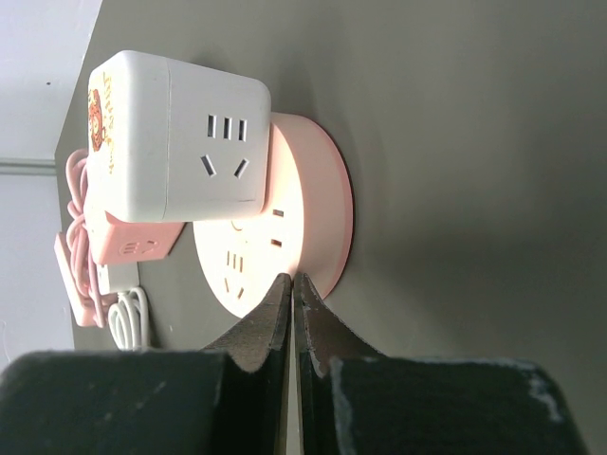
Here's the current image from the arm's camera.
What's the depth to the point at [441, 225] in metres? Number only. 0.131
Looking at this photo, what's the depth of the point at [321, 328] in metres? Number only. 0.090
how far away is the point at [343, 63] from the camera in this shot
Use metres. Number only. 0.161
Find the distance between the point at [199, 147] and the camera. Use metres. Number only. 0.134
